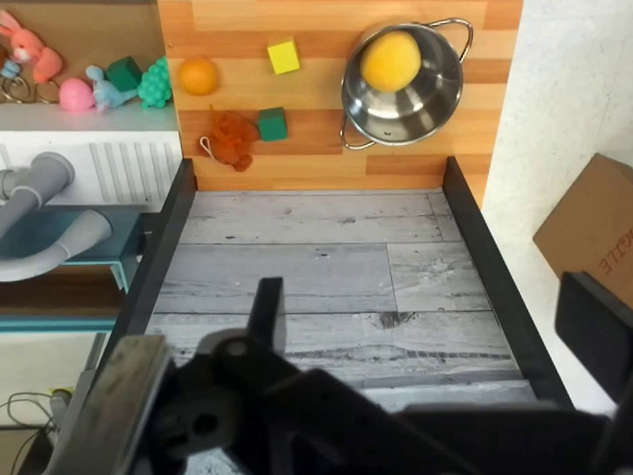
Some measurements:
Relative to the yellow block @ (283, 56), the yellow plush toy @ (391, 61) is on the right in the image.
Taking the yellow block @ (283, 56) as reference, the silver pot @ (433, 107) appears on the right side in the photo.
